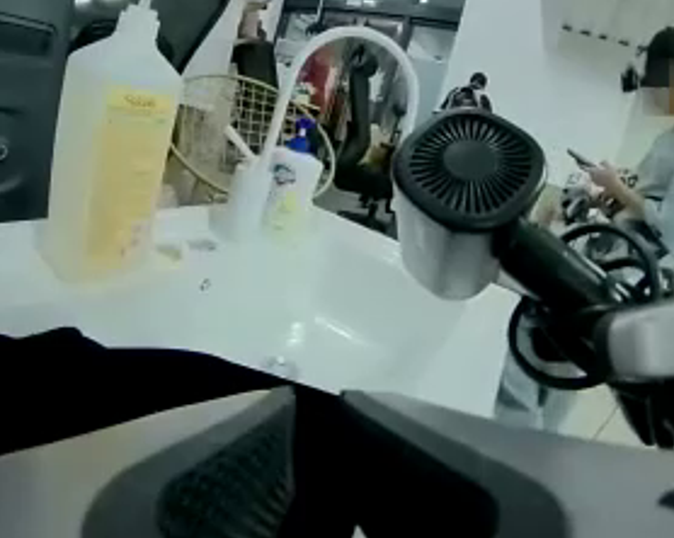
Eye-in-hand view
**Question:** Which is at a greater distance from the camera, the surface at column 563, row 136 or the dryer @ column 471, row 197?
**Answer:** the surface at column 563, row 136

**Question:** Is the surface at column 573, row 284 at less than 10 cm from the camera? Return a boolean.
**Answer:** false

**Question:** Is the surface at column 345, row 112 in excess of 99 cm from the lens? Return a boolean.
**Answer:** true

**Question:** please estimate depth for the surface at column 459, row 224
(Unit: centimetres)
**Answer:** 15.7 cm

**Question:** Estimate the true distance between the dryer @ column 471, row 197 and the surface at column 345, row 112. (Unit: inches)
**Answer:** 75.5 in

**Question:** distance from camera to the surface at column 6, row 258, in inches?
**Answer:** 11.4 in

